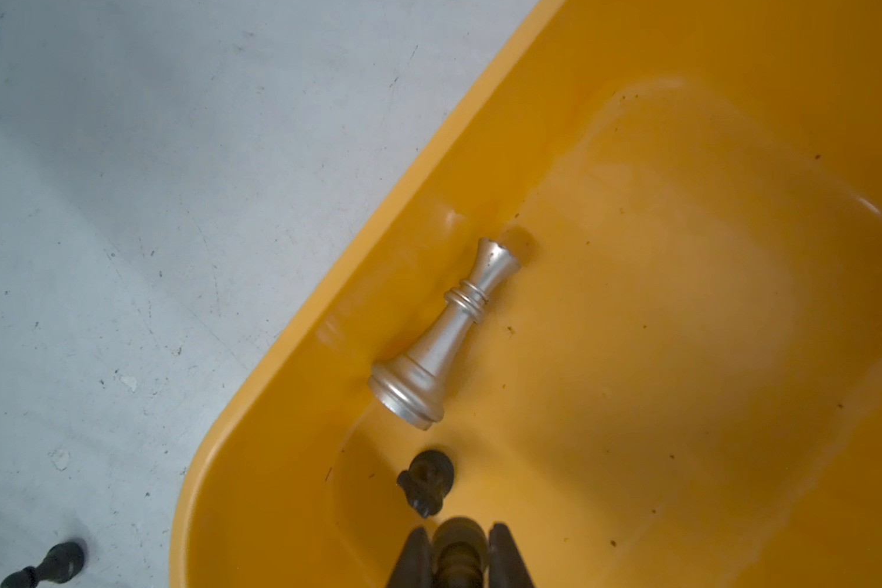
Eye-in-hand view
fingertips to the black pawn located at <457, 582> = 0.5 inches
